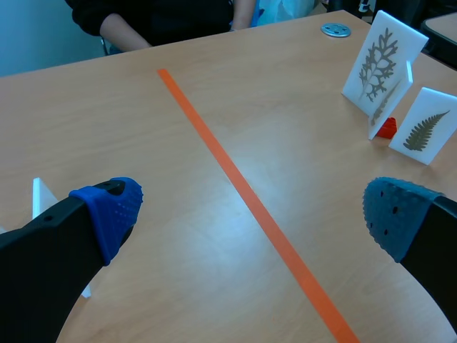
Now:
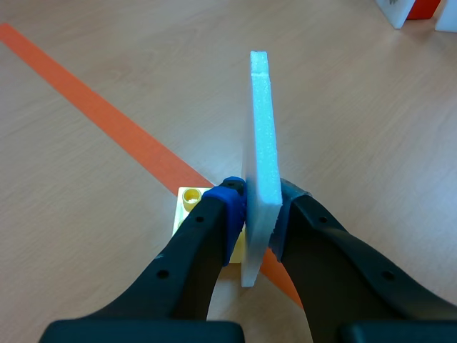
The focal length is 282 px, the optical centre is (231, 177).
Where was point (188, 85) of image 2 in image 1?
[252, 137]
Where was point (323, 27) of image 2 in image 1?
[331, 126]
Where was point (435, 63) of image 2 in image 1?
[375, 164]
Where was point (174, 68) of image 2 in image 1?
[248, 126]
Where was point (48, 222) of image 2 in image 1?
[181, 180]
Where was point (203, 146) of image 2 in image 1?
[251, 169]
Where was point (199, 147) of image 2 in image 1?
[249, 169]
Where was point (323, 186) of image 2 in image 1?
[295, 202]
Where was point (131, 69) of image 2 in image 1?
[227, 119]
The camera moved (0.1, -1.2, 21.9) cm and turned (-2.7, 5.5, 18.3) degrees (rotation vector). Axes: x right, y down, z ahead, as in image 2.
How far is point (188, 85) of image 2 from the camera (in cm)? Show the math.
Same point in image 1: (252, 137)
Lens distortion: small
Corrected for the turn = (252, 137) rotated by (2.7, -5.5, -18.3) degrees = (210, 123)
Shift in y = 123 - 85 = 38 px
Pixels from centre = 123 - 177 = -54 px
Depth = (focal length * move down - pixels from centre * move ahead) / shift = (282 * (-1.2) - (-54) * 21.9) / 38 = (-338.4 - (-1182.6)) / 38 = 844.2 / 38 = 22.2 cm
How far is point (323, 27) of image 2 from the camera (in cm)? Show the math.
Same point in image 1: (331, 126)
Lens distortion: small
Corrected for the turn = (331, 126) rotated by (2.7, -5.5, -18.3) degrees = (280, 90)
Shift in y = 90 - 27 = 63 px
Pixels from centre = 90 - 177 = -87 px
Depth = (focal length * move down - pixels from centre * move ahead) / shift = (282 * (-1.2) - (-87) * 21.9) / 63 = (-338.4 - (-1905.3)) / 63 = 1566.9 / 63 = 24.9 cm
